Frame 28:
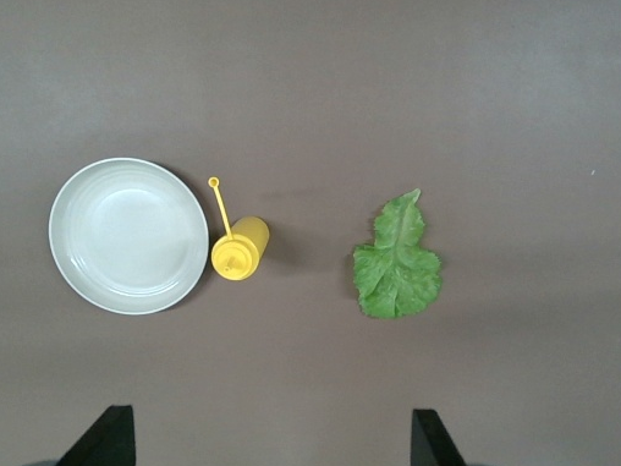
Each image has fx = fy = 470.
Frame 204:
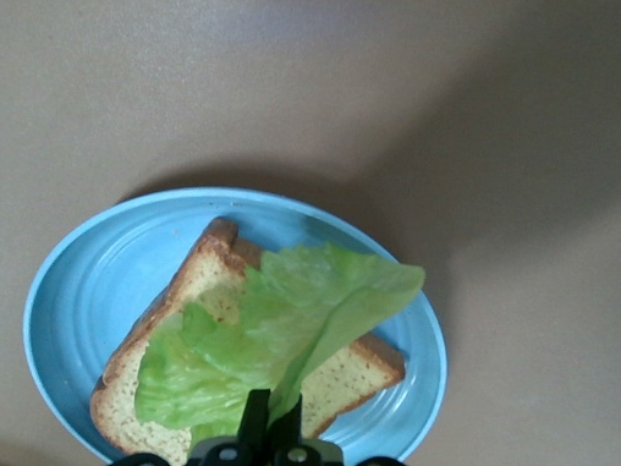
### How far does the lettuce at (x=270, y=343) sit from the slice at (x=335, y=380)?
7.3 cm

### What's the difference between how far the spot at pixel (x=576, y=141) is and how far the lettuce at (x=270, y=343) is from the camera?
3.2 cm

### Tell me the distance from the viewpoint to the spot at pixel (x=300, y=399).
15.0 cm

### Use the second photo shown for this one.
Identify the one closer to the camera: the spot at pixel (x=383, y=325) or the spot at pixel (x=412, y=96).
The spot at pixel (x=412, y=96)

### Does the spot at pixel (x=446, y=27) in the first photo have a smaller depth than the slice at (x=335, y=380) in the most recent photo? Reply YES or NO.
NO

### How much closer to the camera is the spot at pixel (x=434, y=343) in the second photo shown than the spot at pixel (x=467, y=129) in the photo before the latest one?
38.5 cm

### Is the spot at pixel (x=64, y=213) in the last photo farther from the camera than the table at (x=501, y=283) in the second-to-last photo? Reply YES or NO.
NO

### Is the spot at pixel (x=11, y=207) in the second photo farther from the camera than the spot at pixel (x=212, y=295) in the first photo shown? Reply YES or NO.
NO

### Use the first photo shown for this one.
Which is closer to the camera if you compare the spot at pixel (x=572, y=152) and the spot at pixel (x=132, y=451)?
The spot at pixel (x=132, y=451)

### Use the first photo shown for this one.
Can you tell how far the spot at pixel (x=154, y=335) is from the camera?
63.4 cm

